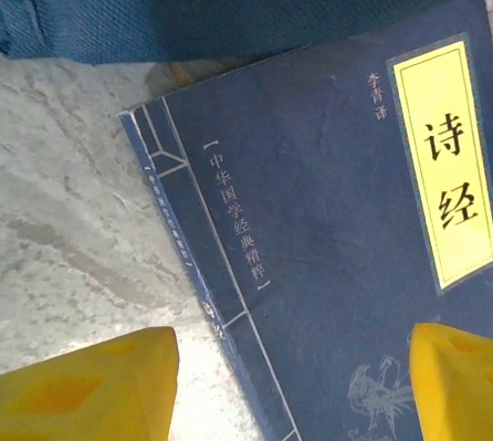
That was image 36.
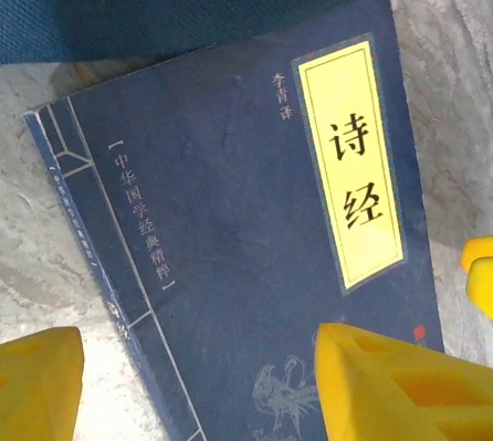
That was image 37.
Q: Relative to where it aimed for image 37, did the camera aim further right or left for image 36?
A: Left
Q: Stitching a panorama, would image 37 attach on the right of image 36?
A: Yes
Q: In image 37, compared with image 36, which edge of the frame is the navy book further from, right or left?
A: Right
